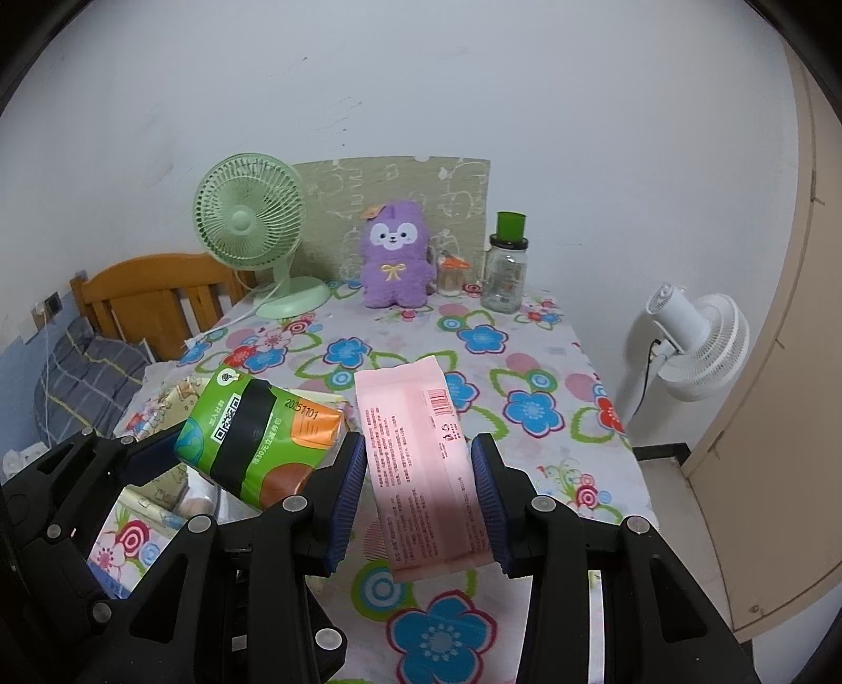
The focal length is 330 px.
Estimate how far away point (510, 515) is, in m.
0.07
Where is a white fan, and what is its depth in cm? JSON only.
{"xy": [697, 335], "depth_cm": 52.7}
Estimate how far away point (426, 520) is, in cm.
10.3
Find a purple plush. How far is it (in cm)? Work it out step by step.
Location: (396, 274)
Edge pixels: (362, 255), (426, 254)
Apparent size = sqrt((426 - 362)^2 + (255 - 254)^2) = 64 px
Physical size: about 12.4 cm
Depth = focal length * physical size / apparent size = 330 * 12.4 / 64 = 63.9 cm
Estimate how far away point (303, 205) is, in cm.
46.3
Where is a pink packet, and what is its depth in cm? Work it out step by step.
Location: (419, 461)
Edge pixels: (371, 479), (469, 458)
Apparent size = sqrt((469 - 371)^2 + (479 - 458)^2) = 100 px
Physical size: about 3.7 cm
Depth = focal length * physical size / apparent size = 330 * 3.7 / 100 = 12.2 cm
